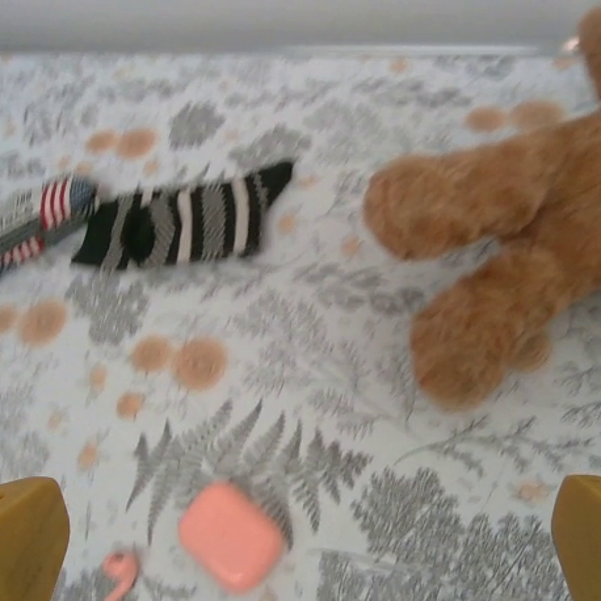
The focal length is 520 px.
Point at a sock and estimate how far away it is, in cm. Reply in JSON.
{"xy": [181, 223], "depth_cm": 41.7}
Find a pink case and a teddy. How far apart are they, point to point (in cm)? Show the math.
Pink case: pixel (230, 534), depth ≈ 29.2 cm
Teddy: pixel (570, 223), depth ≈ 29.3 cm
Gap across the image ≈ 26.2 cm
Depth gap = 29.3 - 29.2 = 0.1 cm
Straight-line distance = √(gap across the image² + depth gap²) = √(26.2² + 0.1²) = 26.2 cm
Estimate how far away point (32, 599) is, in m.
0.084
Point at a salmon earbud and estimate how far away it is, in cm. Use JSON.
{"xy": [122, 575], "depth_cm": 30.2}
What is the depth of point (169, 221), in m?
0.425
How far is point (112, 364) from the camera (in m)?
0.384
